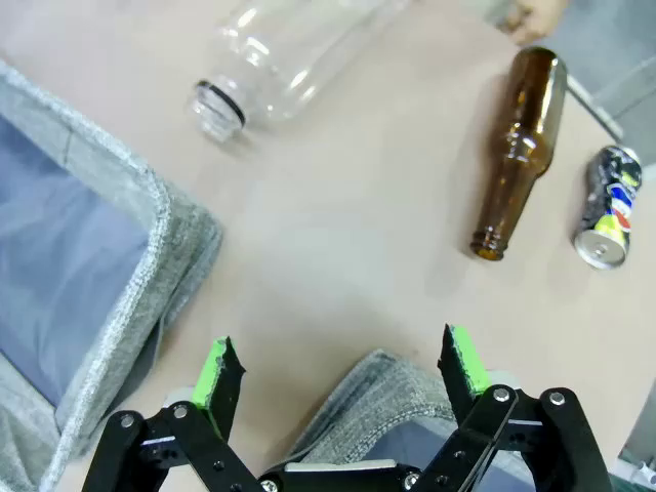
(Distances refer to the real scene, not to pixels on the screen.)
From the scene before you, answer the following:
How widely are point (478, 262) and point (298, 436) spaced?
0.599 ft

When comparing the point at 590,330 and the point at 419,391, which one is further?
the point at 590,330

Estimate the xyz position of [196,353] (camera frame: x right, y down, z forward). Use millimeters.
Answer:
(-89, 68, 236)

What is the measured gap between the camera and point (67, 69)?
0.239 m

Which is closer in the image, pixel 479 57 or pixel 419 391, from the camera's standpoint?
pixel 419 391

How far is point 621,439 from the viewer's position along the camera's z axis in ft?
0.916

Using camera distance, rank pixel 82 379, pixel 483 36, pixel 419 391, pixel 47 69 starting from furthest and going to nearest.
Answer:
1. pixel 483 36
2. pixel 47 69
3. pixel 82 379
4. pixel 419 391

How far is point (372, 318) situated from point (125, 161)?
0.602 ft

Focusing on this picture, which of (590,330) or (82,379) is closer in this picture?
(82,379)

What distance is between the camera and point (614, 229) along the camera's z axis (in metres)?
0.243

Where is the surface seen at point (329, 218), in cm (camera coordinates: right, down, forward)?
(0.1, -2.3, 25.6)

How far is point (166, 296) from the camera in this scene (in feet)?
0.620

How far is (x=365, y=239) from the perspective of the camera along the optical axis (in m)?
0.259

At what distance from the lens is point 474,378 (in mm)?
107

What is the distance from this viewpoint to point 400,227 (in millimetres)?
263

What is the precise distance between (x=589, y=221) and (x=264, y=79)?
29.1cm

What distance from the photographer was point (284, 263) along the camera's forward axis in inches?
9.83

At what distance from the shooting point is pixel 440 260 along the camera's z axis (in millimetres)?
264

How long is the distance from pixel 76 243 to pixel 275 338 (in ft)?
0.524

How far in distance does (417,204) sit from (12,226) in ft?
1.039

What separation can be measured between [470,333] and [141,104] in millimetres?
305

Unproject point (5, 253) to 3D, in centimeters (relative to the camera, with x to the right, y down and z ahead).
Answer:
(-25.4, 0.1, 21.5)

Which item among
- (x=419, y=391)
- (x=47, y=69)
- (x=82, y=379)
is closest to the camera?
(x=419, y=391)
